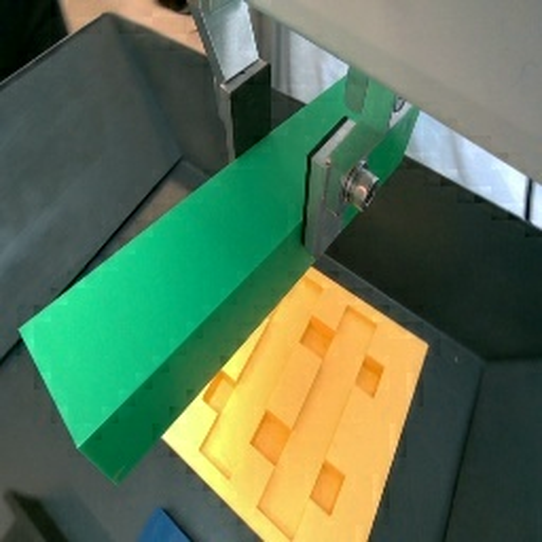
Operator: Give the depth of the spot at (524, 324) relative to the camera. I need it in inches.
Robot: about 14.6 inches
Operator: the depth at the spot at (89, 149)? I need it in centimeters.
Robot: about 50.1 centimeters
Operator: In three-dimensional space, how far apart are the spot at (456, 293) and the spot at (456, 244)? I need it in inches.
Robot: about 2.2 inches
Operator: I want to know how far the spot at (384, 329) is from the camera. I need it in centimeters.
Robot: about 39.3 centimeters
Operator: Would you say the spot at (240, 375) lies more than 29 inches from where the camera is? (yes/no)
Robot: no
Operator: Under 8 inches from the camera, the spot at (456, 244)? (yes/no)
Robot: no
